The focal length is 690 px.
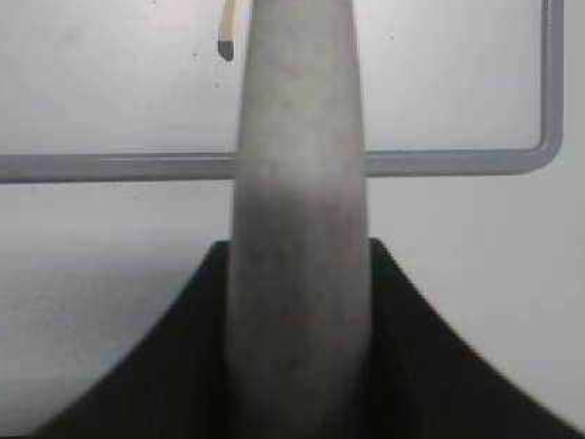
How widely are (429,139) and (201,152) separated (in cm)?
7.7

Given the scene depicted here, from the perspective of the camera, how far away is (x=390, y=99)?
0.760 ft

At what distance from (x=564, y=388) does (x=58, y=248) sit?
18.4 centimetres

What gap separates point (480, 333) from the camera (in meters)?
0.25

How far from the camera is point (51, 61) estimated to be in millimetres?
223

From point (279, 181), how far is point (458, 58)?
160mm

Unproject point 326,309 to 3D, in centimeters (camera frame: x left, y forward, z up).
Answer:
(-0.4, 8.9, -1.1)

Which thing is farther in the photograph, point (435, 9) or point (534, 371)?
point (534, 371)

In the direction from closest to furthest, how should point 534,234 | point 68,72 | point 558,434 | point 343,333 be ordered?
point 558,434, point 343,333, point 68,72, point 534,234

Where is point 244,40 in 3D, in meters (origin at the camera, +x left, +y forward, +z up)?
(0.016, 0.225, 0.059)

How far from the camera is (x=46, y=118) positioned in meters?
0.23

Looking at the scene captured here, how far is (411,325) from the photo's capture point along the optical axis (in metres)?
0.09

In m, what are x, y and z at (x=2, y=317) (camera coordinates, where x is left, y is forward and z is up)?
(0.097, 0.239, -0.032)

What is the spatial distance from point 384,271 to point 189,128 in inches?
5.33

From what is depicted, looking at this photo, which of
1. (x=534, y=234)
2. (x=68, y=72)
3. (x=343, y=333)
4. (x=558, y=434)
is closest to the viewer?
(x=558, y=434)

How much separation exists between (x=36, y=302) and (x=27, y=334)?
11 millimetres

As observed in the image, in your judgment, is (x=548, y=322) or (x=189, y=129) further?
(x=548, y=322)

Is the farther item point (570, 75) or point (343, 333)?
point (570, 75)

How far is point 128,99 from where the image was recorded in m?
0.23

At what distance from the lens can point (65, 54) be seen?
0.731ft

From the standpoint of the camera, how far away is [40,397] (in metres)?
0.24

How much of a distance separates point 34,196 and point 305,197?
0.17 metres

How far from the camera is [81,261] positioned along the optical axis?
0.24m
